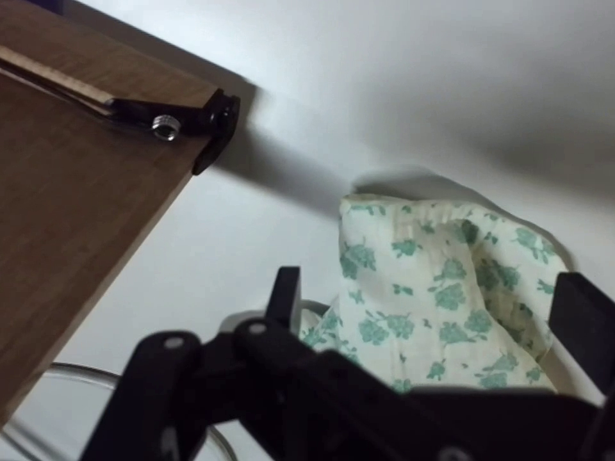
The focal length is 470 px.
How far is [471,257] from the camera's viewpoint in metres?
0.255

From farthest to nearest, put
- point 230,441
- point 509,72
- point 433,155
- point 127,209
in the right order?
point 230,441 > point 433,155 > point 509,72 > point 127,209

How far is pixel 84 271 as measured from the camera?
165mm

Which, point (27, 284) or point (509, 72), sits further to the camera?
point (509, 72)

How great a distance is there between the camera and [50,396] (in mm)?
354

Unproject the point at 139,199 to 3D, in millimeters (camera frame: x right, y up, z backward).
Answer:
(-66, 12, -191)

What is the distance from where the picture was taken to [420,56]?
0.723ft

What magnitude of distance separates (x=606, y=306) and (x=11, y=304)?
0.177 m

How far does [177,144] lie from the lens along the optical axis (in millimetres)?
217

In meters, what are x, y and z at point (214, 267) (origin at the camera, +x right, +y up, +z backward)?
(-0.055, -0.022, -0.286)

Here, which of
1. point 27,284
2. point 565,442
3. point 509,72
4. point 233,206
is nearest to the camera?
point 565,442

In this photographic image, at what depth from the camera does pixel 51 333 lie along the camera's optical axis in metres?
0.150

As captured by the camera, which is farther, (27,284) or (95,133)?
(95,133)

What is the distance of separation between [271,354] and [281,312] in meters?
0.022

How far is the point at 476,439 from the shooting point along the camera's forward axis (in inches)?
3.17

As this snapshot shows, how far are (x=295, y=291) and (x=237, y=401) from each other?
36 millimetres

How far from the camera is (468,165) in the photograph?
0.237 meters

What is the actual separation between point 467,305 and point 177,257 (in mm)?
169

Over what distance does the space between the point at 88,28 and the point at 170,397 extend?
213 millimetres

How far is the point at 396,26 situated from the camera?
0.711ft

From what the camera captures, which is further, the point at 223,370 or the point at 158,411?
the point at 223,370

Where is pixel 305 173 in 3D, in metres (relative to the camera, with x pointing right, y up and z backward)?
(-0.001, 0.031, -0.252)

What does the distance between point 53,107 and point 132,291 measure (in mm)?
131
